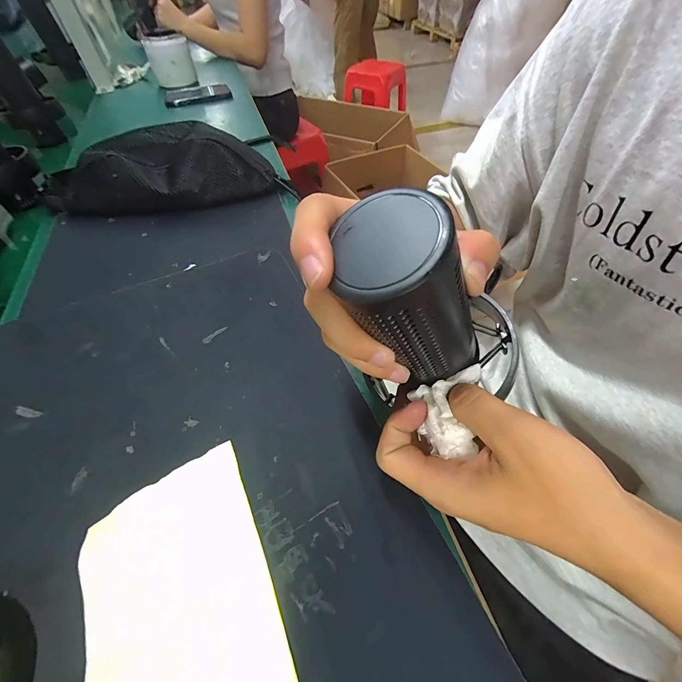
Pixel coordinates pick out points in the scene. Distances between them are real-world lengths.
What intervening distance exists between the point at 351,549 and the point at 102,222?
505 mm

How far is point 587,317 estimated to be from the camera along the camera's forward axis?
0.812 ft

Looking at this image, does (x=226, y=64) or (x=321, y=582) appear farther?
(x=226, y=64)

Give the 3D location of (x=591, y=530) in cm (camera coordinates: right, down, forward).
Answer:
(10.3, 7.8, 13.1)

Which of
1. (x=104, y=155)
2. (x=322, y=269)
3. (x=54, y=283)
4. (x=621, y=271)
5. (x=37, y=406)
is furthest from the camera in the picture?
(x=104, y=155)

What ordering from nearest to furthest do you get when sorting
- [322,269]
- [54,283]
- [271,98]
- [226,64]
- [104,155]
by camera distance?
[322,269], [54,283], [104,155], [226,64], [271,98]

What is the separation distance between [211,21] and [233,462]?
1336 mm

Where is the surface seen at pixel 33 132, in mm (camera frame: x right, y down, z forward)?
(-586, -397, 606)

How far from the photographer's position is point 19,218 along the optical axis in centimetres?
49.5

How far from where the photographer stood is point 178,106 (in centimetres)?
71.5

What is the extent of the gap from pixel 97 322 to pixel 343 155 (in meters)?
1.35

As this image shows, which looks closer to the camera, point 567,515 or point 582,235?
point 567,515

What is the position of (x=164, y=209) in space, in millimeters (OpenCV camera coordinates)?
(-241, -180, 435)

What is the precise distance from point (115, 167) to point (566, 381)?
1.930ft

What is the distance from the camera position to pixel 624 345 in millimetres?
230

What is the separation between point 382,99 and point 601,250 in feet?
7.90

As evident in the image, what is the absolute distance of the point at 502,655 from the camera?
17.2cm

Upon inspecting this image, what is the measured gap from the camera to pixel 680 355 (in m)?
0.20

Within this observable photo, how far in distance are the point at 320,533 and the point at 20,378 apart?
0.944 ft

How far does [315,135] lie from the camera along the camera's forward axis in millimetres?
1342

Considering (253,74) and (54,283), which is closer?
(54,283)

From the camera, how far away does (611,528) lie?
0.424 feet

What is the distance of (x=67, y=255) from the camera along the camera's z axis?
0.38 m
